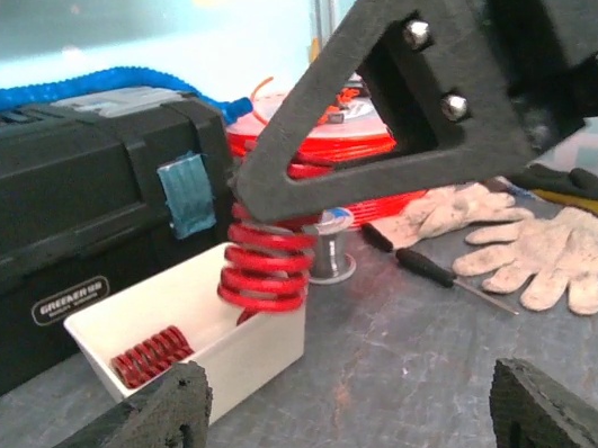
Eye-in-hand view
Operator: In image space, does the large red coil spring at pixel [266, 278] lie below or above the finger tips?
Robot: Above.
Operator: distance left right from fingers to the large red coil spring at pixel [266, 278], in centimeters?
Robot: 3 centimeters to the left.
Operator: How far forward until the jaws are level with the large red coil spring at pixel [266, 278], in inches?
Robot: Around 2 inches.
